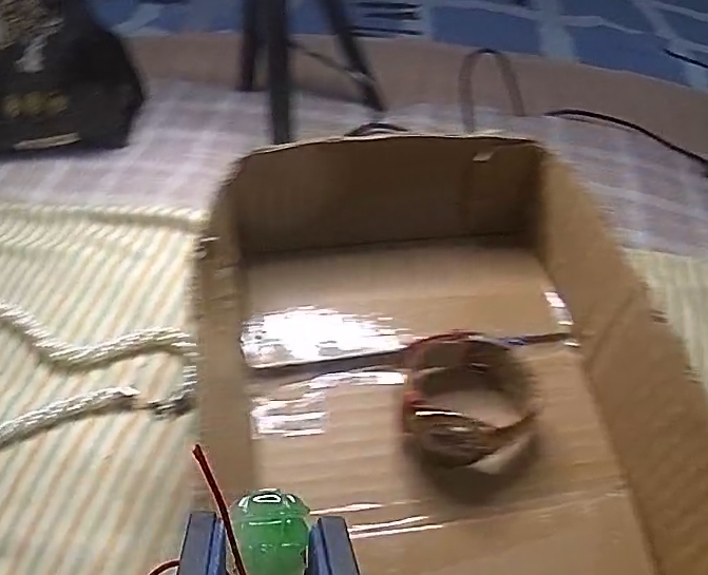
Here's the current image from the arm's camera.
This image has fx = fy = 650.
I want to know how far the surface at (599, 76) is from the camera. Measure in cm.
52.0cm
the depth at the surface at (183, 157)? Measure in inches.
16.7in
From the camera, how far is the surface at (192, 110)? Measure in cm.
47.0cm
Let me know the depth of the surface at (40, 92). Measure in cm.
40.3cm
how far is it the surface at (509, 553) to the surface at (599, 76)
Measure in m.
0.437m
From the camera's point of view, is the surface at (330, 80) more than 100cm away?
no
